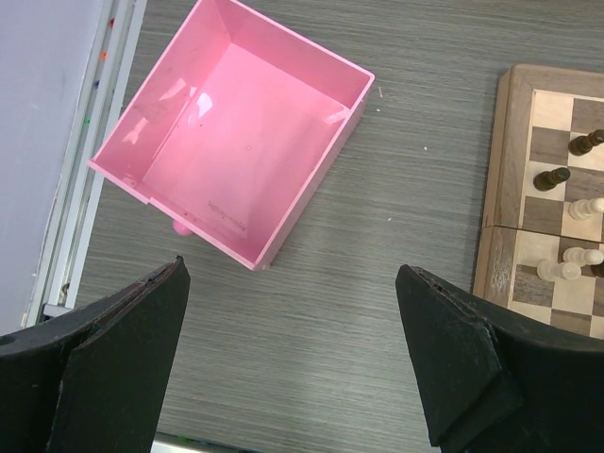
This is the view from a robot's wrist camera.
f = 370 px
**Question:** After the wrist spins the camera 180 degrees about its viewing axis, where does the dark brown rook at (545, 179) appear, left or right?
[A] right
[B] left
**Answer:** B

**Question:** To drag the dark brown rook toward the middle of the image, which side of it do you hold, right or left?
[A] left
[B] right
**Answer:** A

**Question:** Turning the camera which way, left or right, would succeed in moving the board at (548, 106) toward the centre of the frame?
[A] left
[B] right
**Answer:** B

